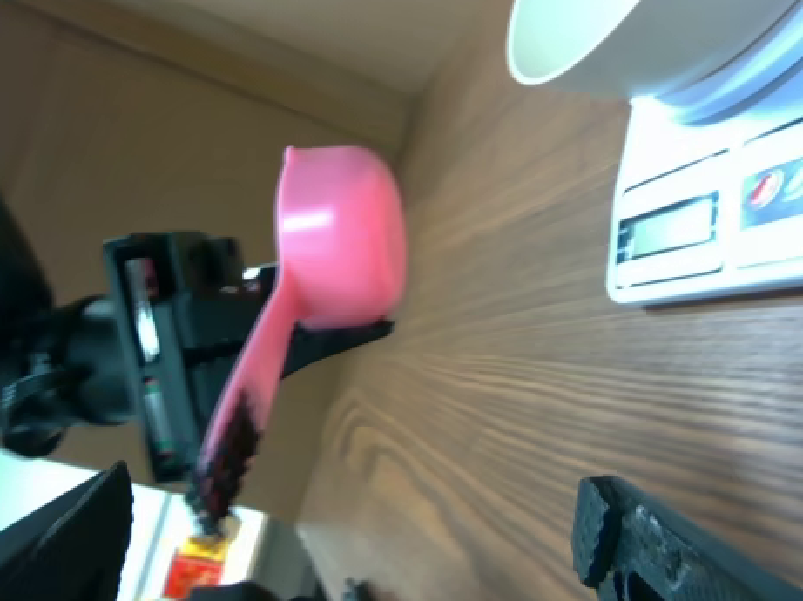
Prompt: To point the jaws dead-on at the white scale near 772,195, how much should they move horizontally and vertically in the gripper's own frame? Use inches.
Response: 6.2 inches to the right and 0.6 inches up, roughly.

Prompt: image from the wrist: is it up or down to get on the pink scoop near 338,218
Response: Up.

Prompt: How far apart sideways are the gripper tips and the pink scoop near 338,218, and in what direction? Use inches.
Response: 0.3 inches to the left.

